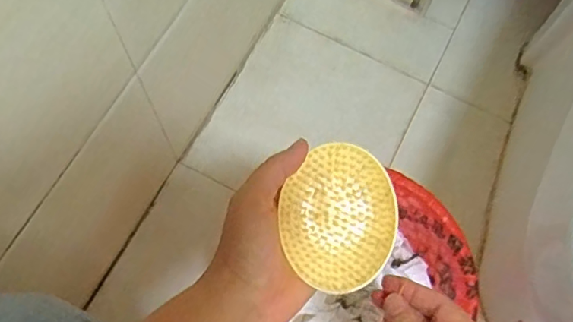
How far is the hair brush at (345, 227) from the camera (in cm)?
36.0
